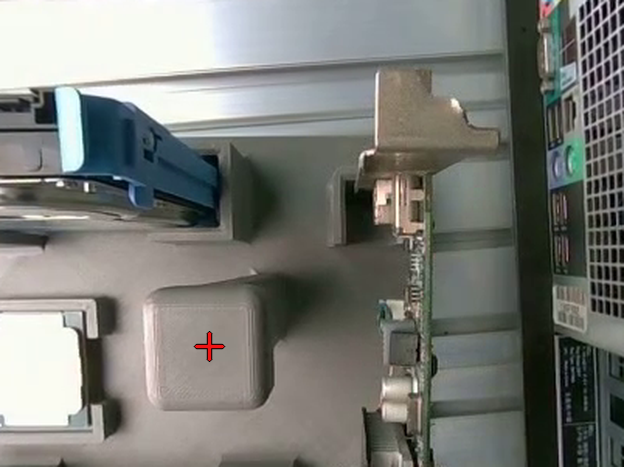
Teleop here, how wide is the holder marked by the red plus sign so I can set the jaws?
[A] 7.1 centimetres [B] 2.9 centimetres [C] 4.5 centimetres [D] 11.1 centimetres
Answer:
[B]
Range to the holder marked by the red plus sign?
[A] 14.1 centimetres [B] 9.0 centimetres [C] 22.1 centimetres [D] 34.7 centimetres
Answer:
[A]
